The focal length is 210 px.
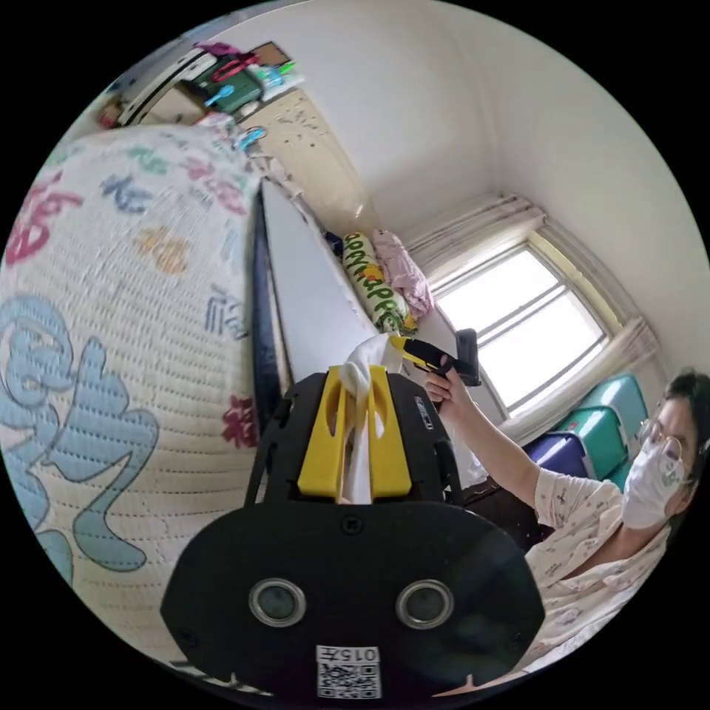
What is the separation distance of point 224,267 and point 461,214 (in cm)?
343.3

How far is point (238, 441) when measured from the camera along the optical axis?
0.197 m

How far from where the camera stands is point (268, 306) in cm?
36.1

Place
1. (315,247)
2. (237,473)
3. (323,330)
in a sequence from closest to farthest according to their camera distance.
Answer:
1. (237,473)
2. (323,330)
3. (315,247)

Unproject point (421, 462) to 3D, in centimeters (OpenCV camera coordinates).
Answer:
(2.3, 3.6, 6.8)

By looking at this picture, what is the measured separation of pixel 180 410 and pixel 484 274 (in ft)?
11.095

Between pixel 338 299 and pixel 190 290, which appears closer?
pixel 190 290

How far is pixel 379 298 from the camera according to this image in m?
1.851

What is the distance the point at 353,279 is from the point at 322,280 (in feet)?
4.438

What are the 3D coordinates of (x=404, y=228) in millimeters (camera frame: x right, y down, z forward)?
(731, -2066, 2772)

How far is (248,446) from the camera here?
20.6 cm

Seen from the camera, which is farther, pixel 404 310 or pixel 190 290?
pixel 404 310

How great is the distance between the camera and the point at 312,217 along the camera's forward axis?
2.041 meters

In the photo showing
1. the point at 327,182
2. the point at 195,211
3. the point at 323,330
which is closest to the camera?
the point at 195,211

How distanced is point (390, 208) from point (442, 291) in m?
1.408

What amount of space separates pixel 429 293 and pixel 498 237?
147.8 centimetres

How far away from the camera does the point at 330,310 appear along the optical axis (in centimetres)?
69.0

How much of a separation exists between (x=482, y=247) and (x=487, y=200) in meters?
1.146

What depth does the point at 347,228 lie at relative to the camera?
2466mm

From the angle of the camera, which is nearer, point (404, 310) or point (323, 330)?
point (323, 330)

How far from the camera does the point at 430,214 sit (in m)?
2.641

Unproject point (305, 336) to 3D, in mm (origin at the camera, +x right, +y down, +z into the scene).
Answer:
(-108, -53, 425)

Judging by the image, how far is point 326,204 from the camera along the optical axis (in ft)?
6.904
